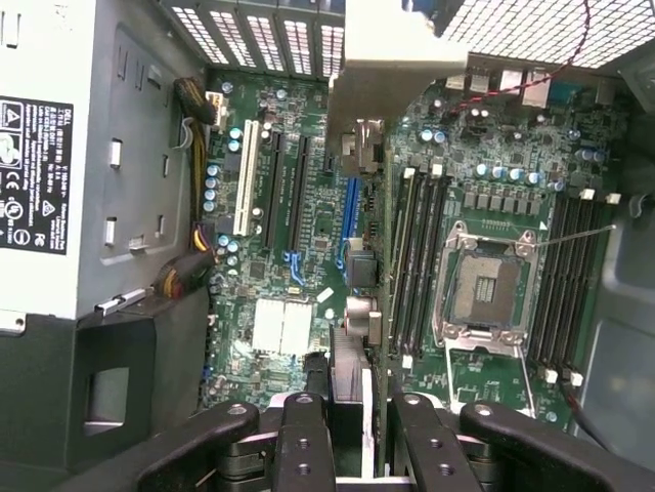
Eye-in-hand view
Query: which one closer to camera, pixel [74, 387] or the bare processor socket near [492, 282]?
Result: Pixel [74, 387].
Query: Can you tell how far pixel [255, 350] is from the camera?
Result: ~32.6 cm.
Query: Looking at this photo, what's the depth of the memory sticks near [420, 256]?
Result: ~31.7 cm.
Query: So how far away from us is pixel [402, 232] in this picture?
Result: ~31.2 cm.
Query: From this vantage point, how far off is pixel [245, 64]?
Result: ~29.0 cm.
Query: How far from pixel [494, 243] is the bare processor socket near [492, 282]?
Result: ~3.1 cm.
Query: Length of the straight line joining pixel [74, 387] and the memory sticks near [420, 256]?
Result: ~23.9 cm.
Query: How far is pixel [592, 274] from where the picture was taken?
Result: ~32.0 cm.
